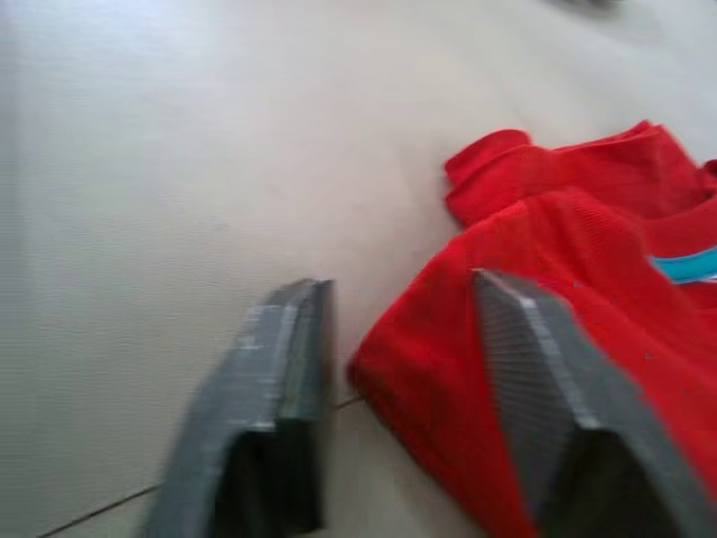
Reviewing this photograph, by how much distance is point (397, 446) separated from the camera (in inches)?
3.72

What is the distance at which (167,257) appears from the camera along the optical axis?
0.320ft

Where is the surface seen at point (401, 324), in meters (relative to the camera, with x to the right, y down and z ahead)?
(0.010, 0.013, 0.101)

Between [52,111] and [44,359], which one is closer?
[44,359]

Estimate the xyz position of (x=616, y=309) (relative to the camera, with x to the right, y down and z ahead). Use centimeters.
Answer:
(7.6, 1.3, 12.9)

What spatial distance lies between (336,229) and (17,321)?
71mm

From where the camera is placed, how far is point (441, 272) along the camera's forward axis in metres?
0.10

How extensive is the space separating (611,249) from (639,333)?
0.03 metres

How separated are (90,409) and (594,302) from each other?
126 millimetres

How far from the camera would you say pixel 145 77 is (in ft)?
0.40

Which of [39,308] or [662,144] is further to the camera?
[662,144]

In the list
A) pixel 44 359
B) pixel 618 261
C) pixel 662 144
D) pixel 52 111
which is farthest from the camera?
pixel 662 144

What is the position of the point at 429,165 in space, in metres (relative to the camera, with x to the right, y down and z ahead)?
(0.024, -0.034, 0.147)

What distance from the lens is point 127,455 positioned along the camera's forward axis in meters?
0.08

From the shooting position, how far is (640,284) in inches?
5.33

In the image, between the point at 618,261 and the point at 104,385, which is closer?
the point at 104,385

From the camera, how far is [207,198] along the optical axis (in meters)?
0.11

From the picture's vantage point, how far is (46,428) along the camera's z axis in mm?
75

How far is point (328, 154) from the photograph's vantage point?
132mm

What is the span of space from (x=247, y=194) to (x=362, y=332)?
46 mm

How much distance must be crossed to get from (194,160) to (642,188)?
16.1cm

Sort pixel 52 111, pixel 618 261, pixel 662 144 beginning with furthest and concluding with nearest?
pixel 662 144, pixel 618 261, pixel 52 111

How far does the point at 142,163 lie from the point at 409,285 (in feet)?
0.23
